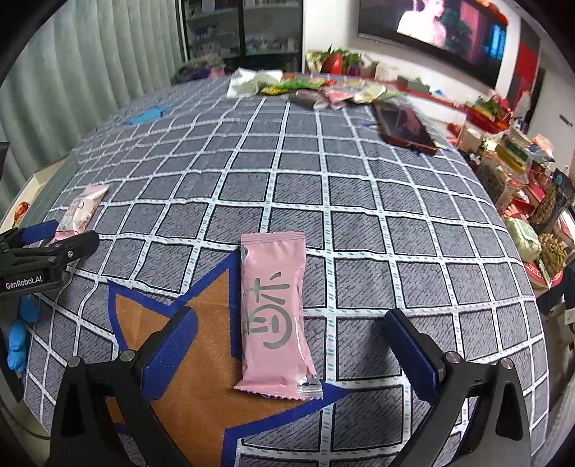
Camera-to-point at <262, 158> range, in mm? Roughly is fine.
194

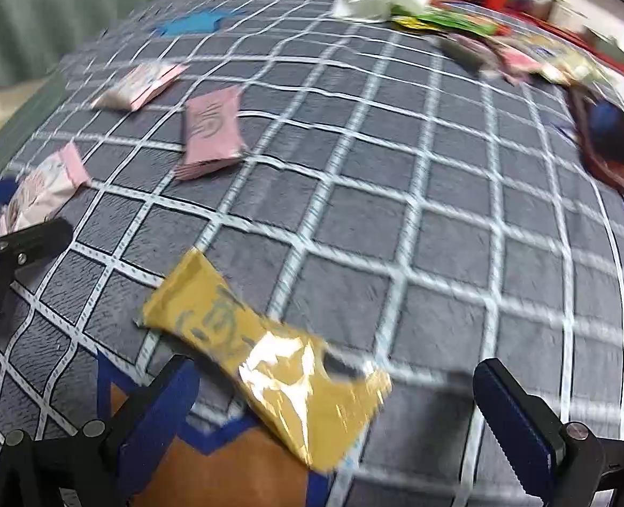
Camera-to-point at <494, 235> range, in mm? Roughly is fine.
138

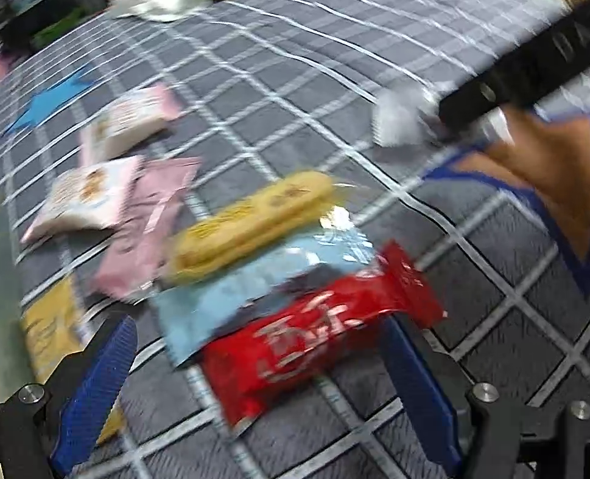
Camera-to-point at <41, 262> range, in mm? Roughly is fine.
194

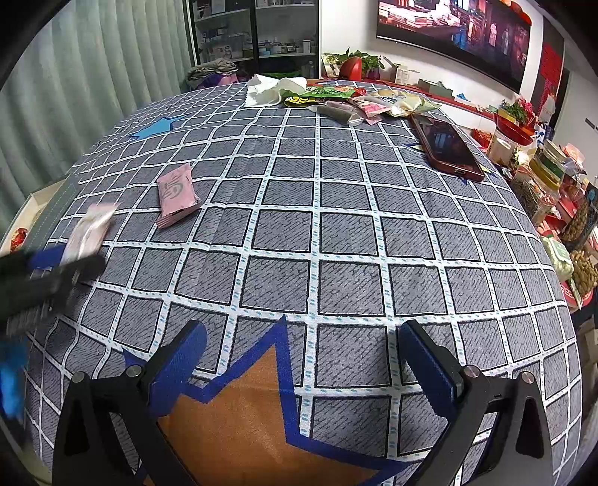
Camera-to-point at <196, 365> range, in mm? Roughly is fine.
89

